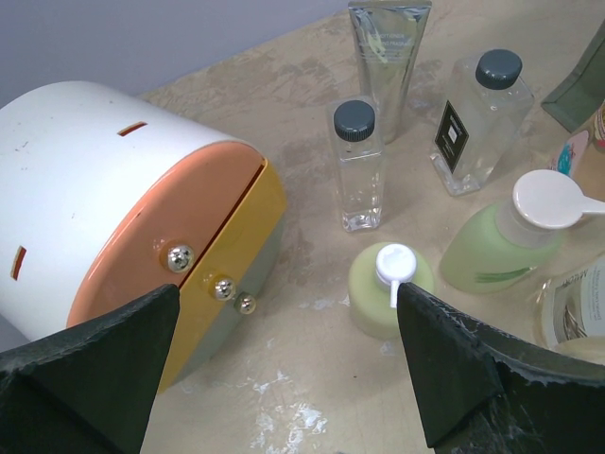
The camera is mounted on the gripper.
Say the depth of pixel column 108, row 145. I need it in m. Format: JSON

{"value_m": 0.250}

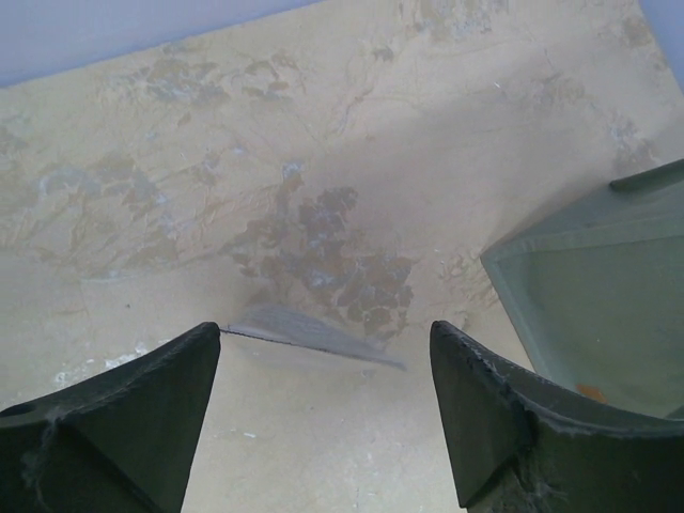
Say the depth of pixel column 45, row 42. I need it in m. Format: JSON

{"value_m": 0.300}

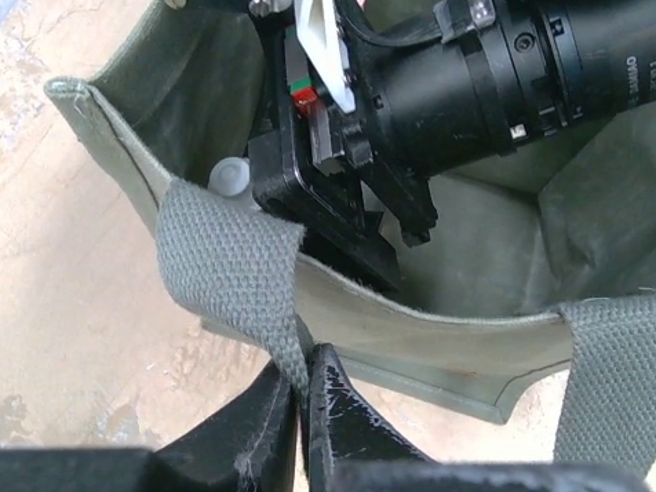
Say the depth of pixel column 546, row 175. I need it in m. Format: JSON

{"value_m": 0.429}

